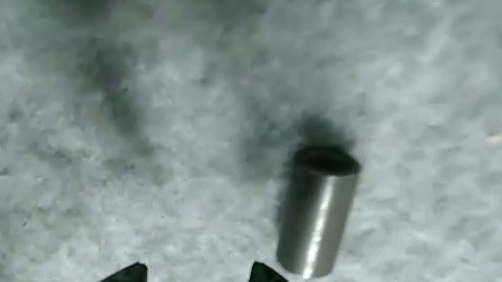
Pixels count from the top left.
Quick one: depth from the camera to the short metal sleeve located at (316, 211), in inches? In this image, the depth of the short metal sleeve located at (316, 211) is roughly 5.0 inches.
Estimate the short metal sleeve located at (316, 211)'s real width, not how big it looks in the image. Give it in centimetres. The short metal sleeve located at (316, 211) has a width of 1.9 centimetres.
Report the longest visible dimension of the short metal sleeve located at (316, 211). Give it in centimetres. A ruler laid along the short metal sleeve located at (316, 211) would read about 3.9 centimetres.
